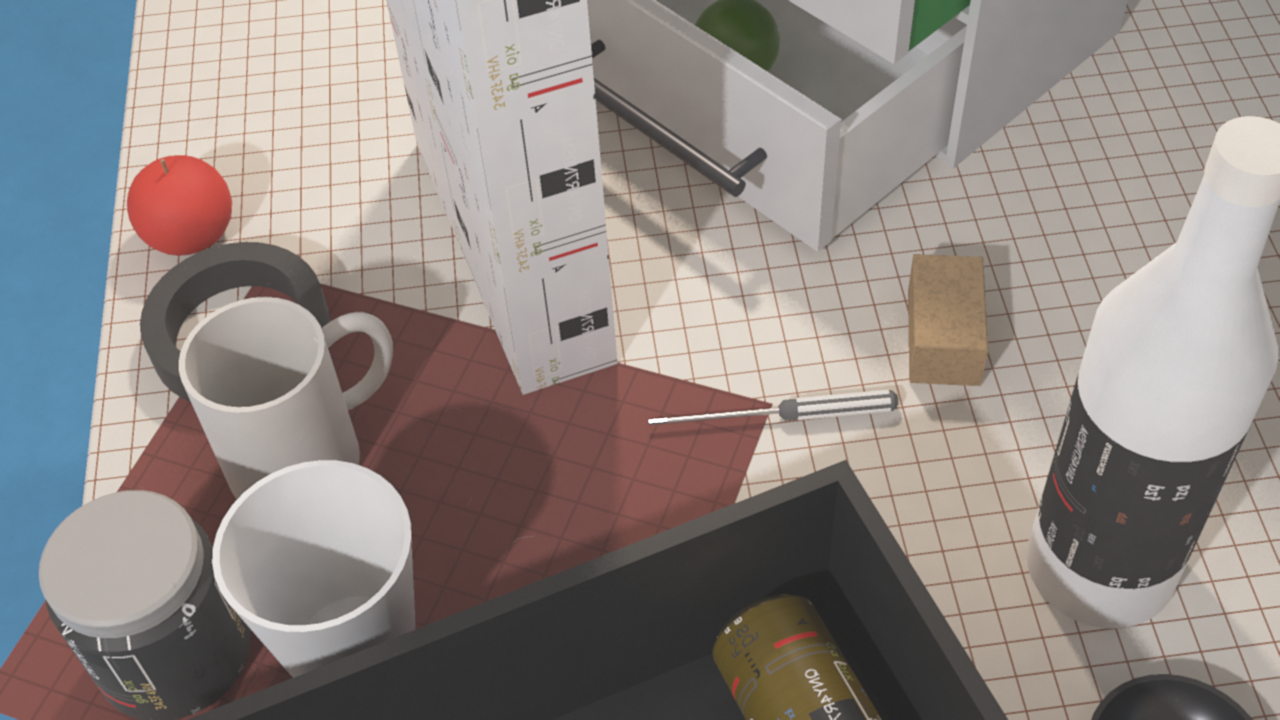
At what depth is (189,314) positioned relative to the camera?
3.102 ft

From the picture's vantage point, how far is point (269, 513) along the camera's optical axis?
2.478 feet

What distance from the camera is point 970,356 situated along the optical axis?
86.9cm

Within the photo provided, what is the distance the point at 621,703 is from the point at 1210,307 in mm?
338

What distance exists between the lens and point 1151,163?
3.246 feet

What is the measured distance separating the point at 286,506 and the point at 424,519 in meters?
0.11

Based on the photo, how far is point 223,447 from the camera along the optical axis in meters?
0.81

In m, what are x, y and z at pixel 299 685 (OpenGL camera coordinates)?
(-0.142, -0.136, -0.664)

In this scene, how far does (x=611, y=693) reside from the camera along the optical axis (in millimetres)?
781

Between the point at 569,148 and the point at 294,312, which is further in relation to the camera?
the point at 294,312

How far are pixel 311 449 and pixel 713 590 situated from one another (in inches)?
8.89

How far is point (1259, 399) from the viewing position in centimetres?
66.1

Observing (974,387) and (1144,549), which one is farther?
(974,387)

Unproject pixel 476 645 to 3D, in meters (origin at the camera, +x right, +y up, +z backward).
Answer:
(-0.071, -0.124, -0.691)

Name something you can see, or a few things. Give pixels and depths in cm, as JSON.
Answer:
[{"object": "screwdriver", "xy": [810, 407], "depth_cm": 87.2}, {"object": "cup", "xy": [318, 562], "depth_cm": 79.5}]

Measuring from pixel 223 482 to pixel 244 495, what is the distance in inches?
5.48

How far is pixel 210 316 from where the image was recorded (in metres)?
0.81

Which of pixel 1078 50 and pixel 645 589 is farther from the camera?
pixel 1078 50
